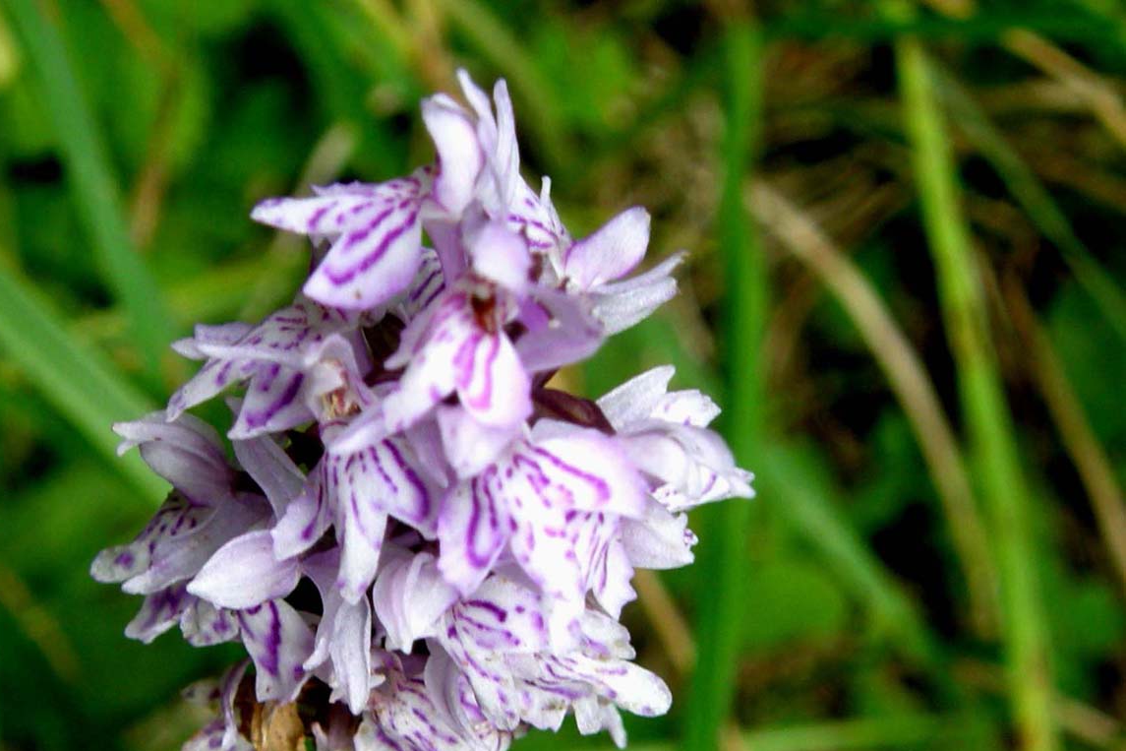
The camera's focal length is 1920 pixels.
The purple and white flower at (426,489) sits 10.5cm from the camera.
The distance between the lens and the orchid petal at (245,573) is 10.9cm.
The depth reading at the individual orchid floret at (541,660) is 11.4cm.
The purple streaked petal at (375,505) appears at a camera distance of 10.4cm.
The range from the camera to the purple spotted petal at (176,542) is 11.6cm.
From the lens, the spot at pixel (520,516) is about 10.3cm away.
